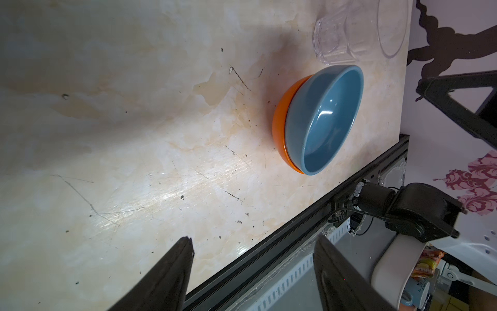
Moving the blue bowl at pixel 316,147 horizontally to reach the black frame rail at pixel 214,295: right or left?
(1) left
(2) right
(1) left
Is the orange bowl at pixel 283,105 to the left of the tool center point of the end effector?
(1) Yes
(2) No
(2) No
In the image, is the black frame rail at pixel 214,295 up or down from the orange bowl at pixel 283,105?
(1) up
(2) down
(2) down
